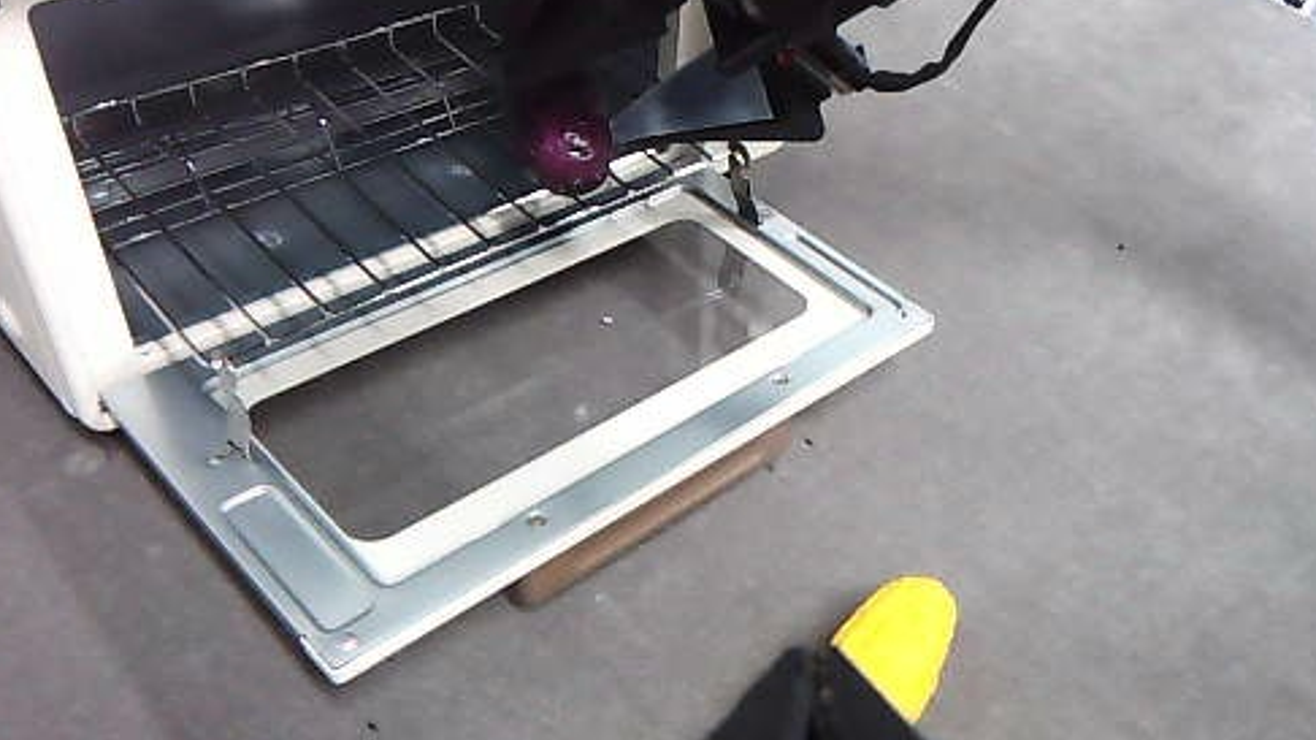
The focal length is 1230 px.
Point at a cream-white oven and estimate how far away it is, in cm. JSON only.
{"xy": [4, 139], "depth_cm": 37.0}
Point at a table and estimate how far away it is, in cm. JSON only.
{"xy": [1200, 383], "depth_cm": 61.0}
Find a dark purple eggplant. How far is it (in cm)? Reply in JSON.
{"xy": [569, 134], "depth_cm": 50.9}
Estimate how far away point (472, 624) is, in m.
0.455
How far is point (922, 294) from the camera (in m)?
0.628
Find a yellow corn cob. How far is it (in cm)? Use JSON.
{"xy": [900, 632], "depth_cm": 42.8}
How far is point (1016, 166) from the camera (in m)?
0.723
